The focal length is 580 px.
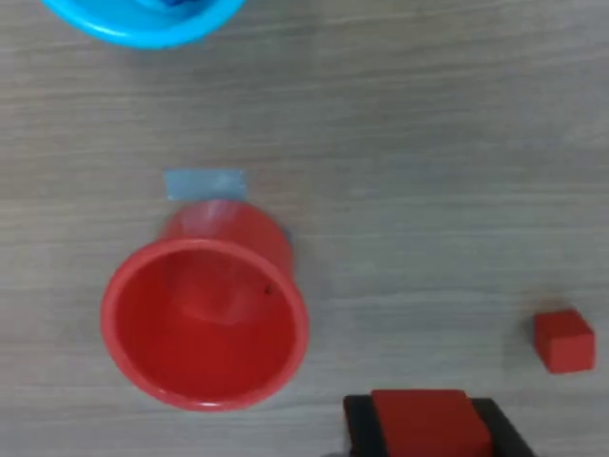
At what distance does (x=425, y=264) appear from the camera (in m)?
0.338

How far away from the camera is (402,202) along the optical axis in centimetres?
32.3

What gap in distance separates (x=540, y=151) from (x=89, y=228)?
0.250 metres

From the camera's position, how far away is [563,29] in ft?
0.940

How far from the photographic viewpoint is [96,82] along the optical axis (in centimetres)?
29.8

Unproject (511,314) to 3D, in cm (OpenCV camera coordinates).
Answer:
(12.4, 5.0, 35.1)

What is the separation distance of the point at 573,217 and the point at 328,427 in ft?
0.656

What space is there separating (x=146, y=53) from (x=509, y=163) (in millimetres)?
197

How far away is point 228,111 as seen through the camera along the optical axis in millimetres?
304

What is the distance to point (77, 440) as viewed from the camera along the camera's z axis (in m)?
0.392

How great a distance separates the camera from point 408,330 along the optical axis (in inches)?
14.02

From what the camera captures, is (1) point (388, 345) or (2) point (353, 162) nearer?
(2) point (353, 162)

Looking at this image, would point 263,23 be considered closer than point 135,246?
Yes

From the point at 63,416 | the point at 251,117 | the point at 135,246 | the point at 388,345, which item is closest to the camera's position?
the point at 251,117

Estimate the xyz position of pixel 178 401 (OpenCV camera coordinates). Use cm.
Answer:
(-6.1, 8.3, 28.4)

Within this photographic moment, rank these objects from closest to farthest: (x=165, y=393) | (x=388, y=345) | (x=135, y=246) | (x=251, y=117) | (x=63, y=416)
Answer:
(x=165, y=393) → (x=251, y=117) → (x=135, y=246) → (x=388, y=345) → (x=63, y=416)

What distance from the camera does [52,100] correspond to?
0.302 meters

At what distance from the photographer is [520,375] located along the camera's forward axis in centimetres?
36.8

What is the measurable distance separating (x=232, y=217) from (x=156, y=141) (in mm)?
60

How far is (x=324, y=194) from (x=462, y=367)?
0.145 meters

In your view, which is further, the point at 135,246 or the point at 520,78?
the point at 135,246

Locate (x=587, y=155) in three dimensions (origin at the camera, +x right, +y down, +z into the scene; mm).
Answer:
(151, -40, 312)

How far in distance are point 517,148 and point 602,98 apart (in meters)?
0.047
